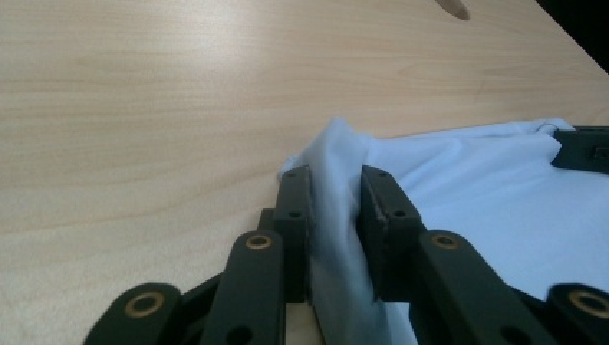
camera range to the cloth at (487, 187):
17.2cm.
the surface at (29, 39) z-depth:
11.1cm.
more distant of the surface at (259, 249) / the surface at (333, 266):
The surface at (333, 266).
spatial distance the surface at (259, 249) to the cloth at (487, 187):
15.2cm.
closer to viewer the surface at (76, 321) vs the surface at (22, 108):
The surface at (76, 321).
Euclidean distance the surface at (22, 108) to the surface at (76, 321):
6.9cm.
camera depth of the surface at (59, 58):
11.2cm.
